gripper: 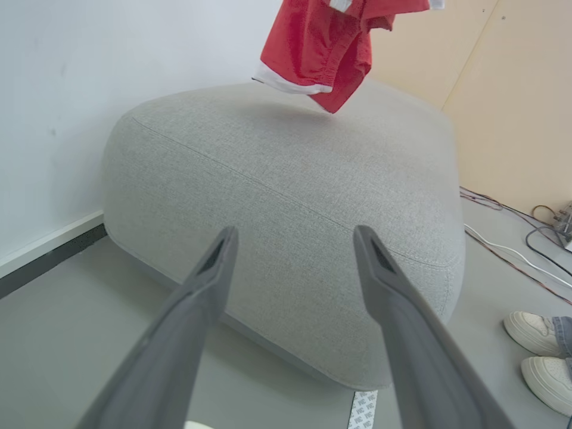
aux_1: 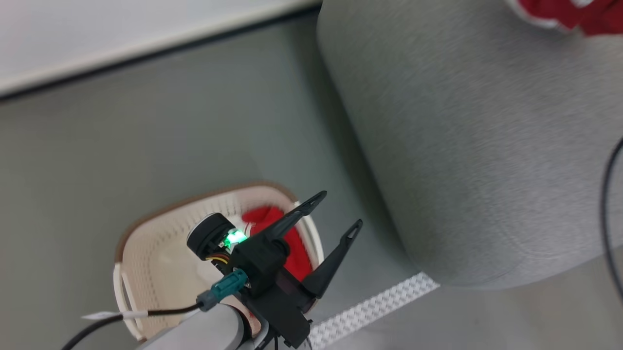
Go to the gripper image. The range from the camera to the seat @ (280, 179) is 377 mm.
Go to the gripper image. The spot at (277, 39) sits 420 mm from the camera.
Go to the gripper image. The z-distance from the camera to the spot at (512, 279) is 879 mm.
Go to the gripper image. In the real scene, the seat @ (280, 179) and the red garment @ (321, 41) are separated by 212 mm, point to point.
